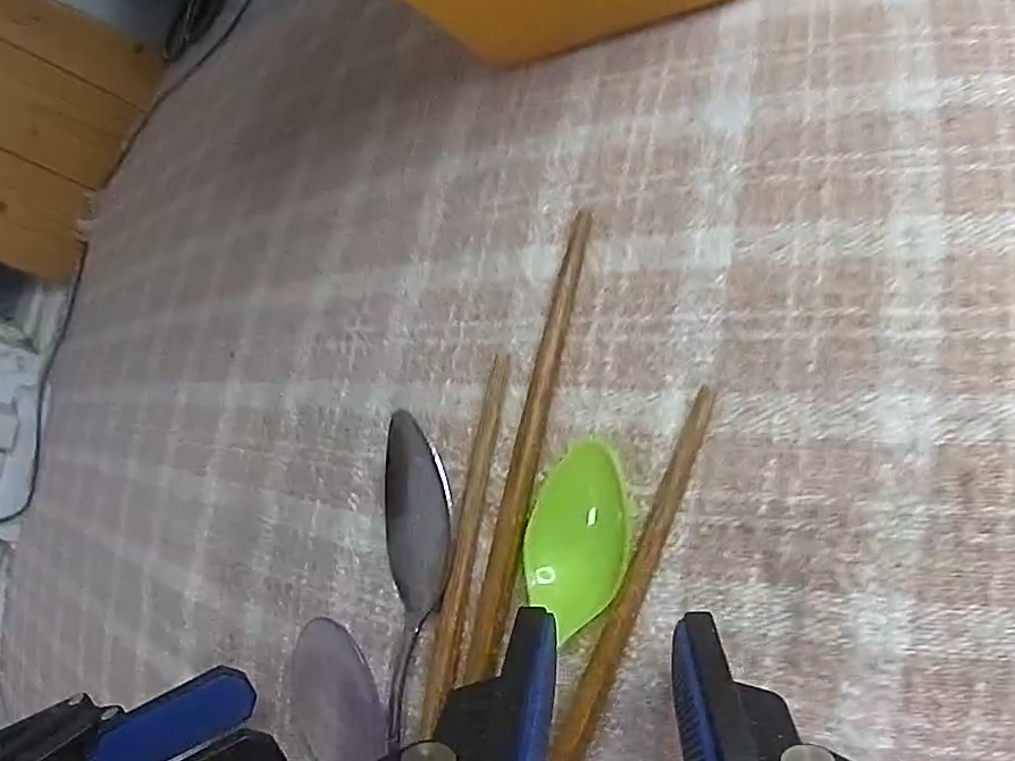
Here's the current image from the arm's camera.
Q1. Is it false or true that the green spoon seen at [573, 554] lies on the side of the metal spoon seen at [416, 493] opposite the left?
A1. true

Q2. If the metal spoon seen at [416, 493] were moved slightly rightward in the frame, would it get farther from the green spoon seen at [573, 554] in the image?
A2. no

